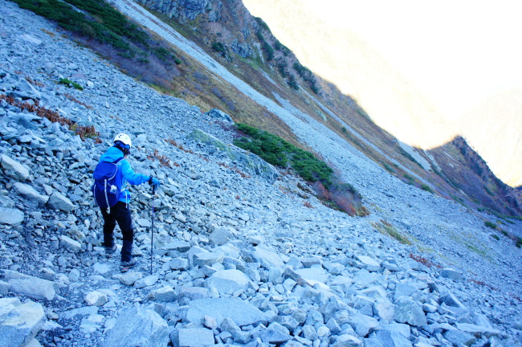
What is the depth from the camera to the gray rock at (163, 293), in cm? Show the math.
Edges: (152, 294), (175, 294)
Physical span parallel to the image plane ≈ 33.2 cm
Apparent span = 175 − 152 = 23 px
Focal length ≈ 280 px
Depth = focal length × physical span / apparent span = 280 × 33.2 / 23 = 404.2 cm
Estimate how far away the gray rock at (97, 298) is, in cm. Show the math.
Edges: (84, 298), (108, 298)
Physical span parallel to the image plane ≈ 31.5 cm
Apparent span = 108 − 84 = 24 px
Depth = focal length × physical span / apparent span = 280 × 31.5 / 24 = 367.5 cm
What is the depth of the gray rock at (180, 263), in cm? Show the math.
Edges: (170, 264), (189, 264)
Physical span parallel to the image plane ≈ 33.7 cm
Apparent span = 189 − 170 = 19 px
Depth = focal length × physical span / apparent span = 280 × 33.7 / 19 = 496.6 cm
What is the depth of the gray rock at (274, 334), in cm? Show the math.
Edges: (258, 336), (291, 336)
Physical span parallel to the image plane ≈ 37.7 cm
Apparent span = 291 − 258 = 33 px
Depth = focal length × physical span / apparent span = 280 × 37.7 / 33 = 319.9 cm
